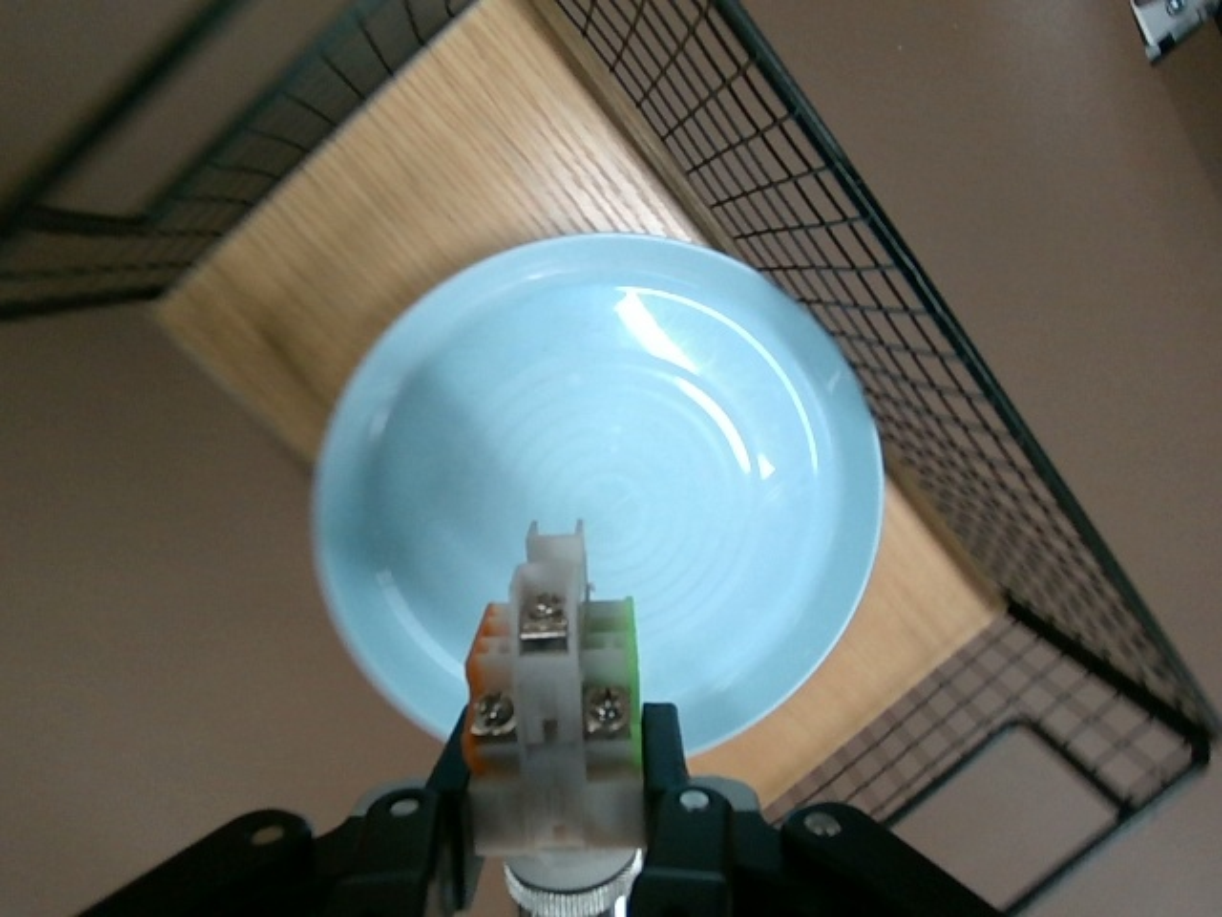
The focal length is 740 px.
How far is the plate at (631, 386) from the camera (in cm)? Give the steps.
Real size: about 18.3 cm
Edges: (318, 472), (880, 507)
Size in the image = sqrt((880 - 318)^2 + (507 - 472)^2) = 563 px
Depth = focal length * real size / size in the image = 740 * 18.3 / 563 = 24.1 cm
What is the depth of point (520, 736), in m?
0.121
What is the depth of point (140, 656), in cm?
42.1
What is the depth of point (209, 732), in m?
0.439
